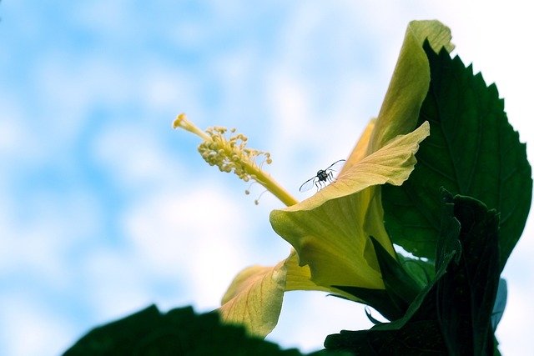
Query: Along whichever side is longest, how long is the yellow petal located at <347, 218> (centimetres)?
Result: 6.8 centimeters
Query: dist the green leaf located at <460, 161> to the yellow petal located at <347, 218> (centimetres)?
Result: 4.7 centimeters
